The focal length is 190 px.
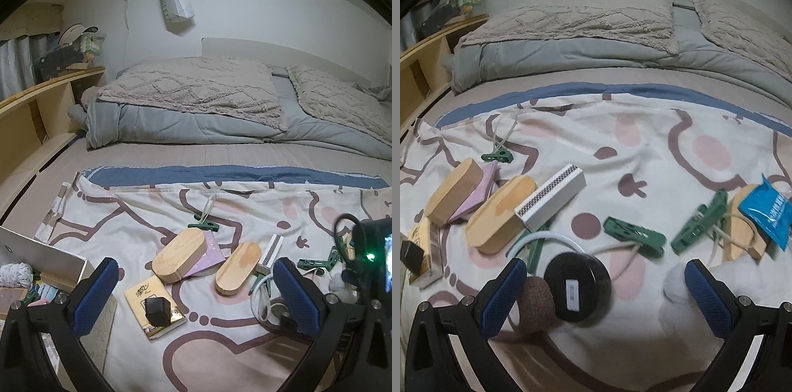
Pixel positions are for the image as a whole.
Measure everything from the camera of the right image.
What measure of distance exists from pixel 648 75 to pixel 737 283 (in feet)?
1.45

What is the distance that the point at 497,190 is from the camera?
0.16m

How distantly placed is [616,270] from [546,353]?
8.7cm

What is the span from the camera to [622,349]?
0.313 ft

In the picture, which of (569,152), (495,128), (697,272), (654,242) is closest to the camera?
(697,272)

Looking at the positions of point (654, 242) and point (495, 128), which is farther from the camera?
point (495, 128)

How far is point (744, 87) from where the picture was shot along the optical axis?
350 mm

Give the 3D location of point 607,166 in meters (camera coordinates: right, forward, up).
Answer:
(0.010, 0.172, 0.027)

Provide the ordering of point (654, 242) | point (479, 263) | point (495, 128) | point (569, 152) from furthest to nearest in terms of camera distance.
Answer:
point (495, 128) > point (569, 152) > point (479, 263) > point (654, 242)

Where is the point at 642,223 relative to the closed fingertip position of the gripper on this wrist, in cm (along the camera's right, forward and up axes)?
(2.9, 2.0, 2.2)

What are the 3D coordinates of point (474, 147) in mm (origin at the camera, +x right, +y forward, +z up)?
(-182, 229, 75)

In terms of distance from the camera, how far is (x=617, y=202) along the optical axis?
0.519ft

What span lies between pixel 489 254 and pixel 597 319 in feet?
0.37

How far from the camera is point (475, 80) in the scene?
1.415 ft

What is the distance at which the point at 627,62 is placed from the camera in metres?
0.40

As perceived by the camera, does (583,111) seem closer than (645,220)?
No

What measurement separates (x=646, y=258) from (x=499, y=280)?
0.10 m

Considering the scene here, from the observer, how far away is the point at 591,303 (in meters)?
0.10

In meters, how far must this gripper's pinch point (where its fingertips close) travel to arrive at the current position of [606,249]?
0.01

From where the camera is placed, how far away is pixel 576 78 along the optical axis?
1.197ft

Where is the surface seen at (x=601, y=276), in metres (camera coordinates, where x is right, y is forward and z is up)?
(0.003, 0.107, -0.049)

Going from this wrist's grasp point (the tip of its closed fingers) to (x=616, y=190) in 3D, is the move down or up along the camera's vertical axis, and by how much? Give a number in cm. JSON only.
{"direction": "up", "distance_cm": 4.9}

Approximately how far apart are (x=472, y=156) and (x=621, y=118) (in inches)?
8.28

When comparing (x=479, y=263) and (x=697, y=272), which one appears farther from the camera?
(x=479, y=263)

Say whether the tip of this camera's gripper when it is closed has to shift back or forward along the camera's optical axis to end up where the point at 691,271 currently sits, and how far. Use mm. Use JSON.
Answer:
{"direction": "back", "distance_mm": 32}

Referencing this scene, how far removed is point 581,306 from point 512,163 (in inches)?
6.82

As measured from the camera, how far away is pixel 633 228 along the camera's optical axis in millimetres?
127
